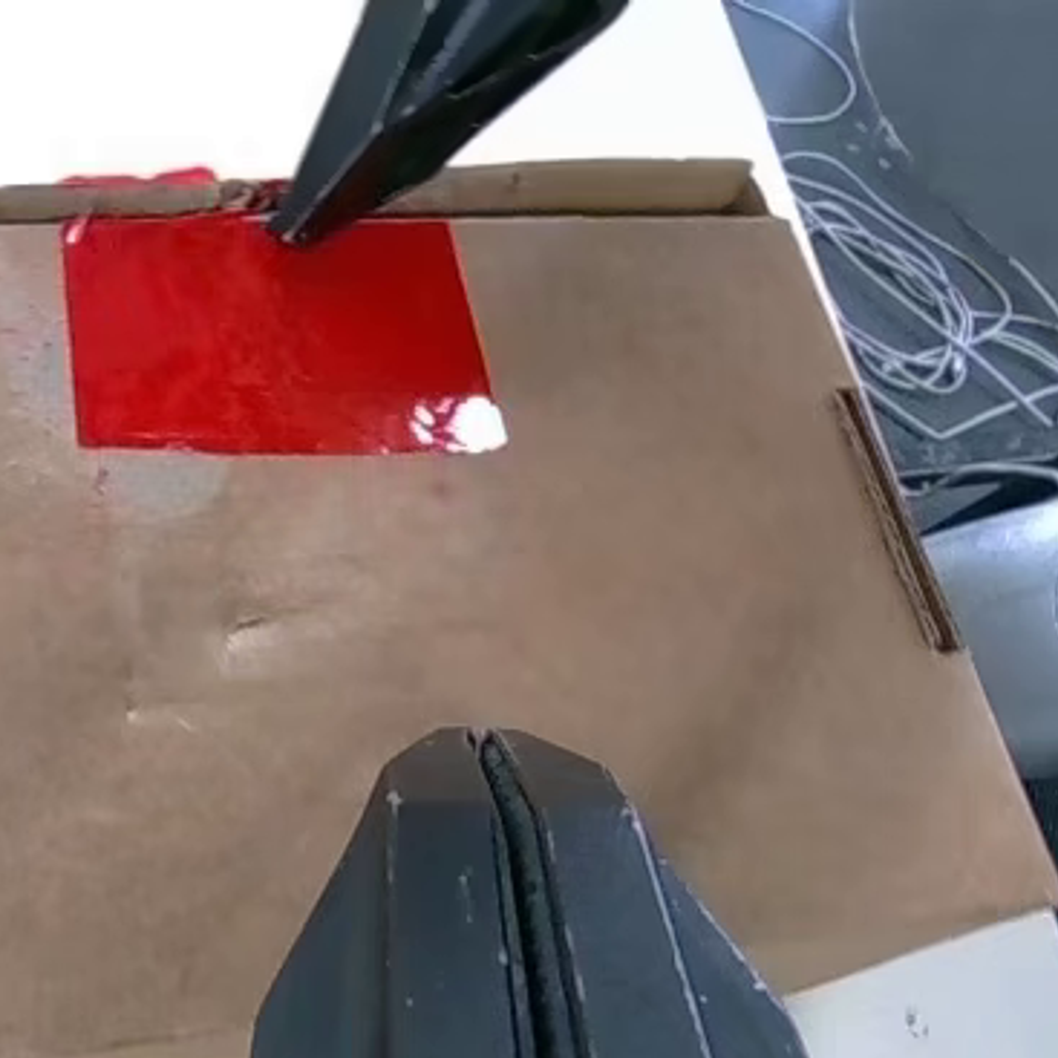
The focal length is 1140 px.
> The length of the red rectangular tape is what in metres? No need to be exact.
~0.04 m
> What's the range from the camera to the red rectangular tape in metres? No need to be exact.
~0.12 m
